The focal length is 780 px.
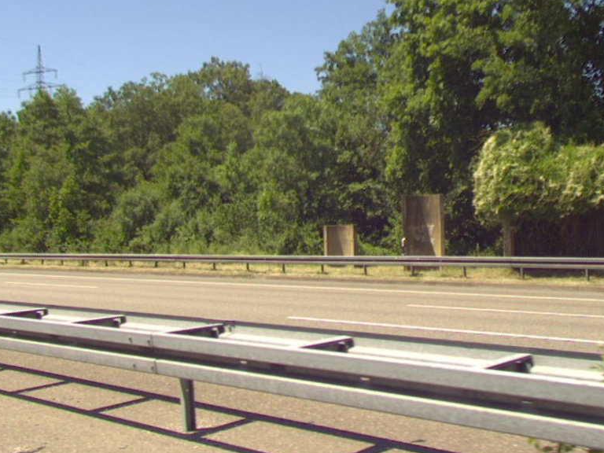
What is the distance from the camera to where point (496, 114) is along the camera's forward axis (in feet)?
91.3

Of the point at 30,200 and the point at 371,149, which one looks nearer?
the point at 371,149

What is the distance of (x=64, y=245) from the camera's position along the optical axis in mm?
45561

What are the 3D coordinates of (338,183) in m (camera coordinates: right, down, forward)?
(1.78, -2.01, 37.76)

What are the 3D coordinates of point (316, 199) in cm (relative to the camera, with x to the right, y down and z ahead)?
(68, -119, 3583)

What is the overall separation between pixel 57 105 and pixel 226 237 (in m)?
28.1

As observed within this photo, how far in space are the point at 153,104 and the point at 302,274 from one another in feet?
170

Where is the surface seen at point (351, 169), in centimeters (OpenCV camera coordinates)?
(253, -283, 4004)

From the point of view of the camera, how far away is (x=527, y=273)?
24806 mm

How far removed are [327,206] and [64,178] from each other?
18.7 meters

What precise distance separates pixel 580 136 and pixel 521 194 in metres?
3.67

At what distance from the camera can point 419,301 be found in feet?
59.5

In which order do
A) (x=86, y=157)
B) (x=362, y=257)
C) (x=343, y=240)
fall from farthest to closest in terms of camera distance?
(x=86, y=157) → (x=343, y=240) → (x=362, y=257)

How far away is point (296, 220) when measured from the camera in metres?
34.5

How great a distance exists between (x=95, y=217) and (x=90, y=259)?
10956mm

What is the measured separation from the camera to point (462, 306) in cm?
1669

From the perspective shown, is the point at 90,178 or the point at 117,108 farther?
the point at 117,108

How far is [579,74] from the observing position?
2711cm

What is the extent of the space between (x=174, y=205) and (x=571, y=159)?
23.7m

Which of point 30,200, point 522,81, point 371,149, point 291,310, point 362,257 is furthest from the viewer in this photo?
point 30,200

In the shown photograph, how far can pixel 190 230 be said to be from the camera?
39788mm

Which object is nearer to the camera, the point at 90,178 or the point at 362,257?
the point at 362,257

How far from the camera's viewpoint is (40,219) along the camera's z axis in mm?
47120
